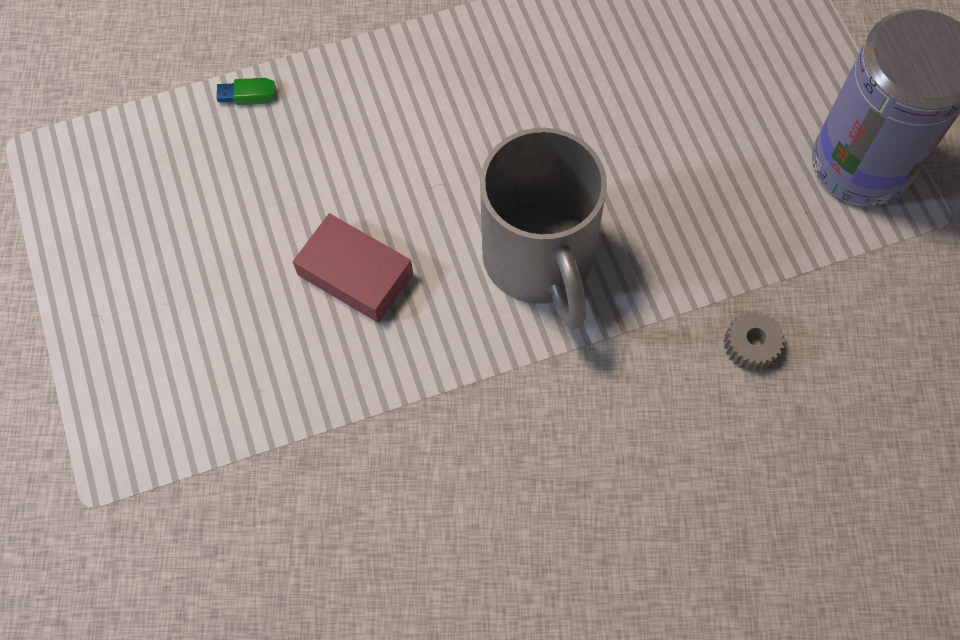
camera range to the mug at (542,201): 72 cm.
the plug at (247,91) z distance from camera: 75 cm.
the point at (678,361) depth from viewpoint: 68 cm.
the block at (353,267) depth estimate: 69 cm.
the point at (219,88) depth from viewpoint: 75 cm.
